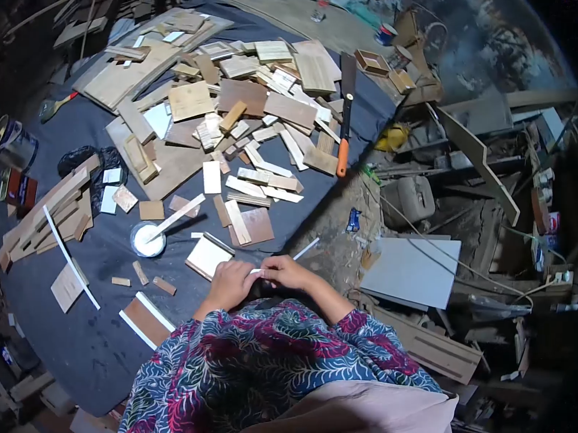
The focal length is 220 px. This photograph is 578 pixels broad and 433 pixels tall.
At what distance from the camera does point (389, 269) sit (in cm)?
126.4

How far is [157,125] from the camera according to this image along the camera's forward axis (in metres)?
0.531

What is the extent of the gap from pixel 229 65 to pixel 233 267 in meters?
0.602

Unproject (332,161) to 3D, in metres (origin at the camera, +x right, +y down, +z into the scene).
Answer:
(0.138, -0.170, 0.673)

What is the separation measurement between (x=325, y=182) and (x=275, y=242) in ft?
0.803

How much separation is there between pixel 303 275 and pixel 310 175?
0.337 meters

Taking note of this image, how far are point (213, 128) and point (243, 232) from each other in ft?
0.985

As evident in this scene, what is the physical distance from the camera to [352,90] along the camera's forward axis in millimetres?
730

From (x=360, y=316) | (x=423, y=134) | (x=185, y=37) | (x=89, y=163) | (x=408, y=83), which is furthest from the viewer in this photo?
(x=423, y=134)

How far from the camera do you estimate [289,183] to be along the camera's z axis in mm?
618

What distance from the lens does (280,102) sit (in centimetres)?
61.7

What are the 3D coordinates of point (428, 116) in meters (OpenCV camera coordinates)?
(1.207, -0.833, 1.461)

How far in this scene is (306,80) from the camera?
634mm

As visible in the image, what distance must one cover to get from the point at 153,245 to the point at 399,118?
1.873 metres

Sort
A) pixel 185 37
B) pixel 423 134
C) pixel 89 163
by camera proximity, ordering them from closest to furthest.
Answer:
pixel 89 163
pixel 185 37
pixel 423 134

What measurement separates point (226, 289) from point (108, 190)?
1.496 feet

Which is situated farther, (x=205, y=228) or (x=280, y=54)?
(x=280, y=54)

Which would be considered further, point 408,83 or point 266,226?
point 408,83

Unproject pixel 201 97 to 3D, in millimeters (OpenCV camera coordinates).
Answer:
(-242, -344, 534)

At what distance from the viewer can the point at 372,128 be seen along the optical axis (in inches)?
29.80

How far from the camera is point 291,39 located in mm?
685

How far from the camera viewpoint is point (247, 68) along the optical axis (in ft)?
1.943

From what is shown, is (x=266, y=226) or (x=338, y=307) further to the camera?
(x=266, y=226)
